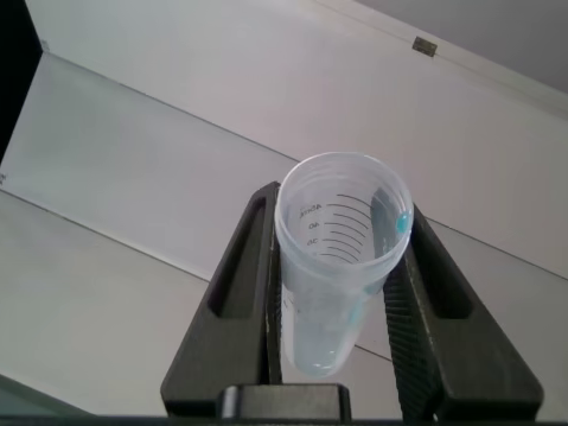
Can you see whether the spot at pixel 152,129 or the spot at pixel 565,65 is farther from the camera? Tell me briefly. The spot at pixel 152,129, it's more distant.
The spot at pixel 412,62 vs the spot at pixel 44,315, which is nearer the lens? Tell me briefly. I'd say the spot at pixel 412,62.
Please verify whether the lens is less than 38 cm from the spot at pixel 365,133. No
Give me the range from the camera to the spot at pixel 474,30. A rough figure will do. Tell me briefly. The depth is 88 cm.
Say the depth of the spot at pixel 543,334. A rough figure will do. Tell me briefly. About 100 cm from the camera.
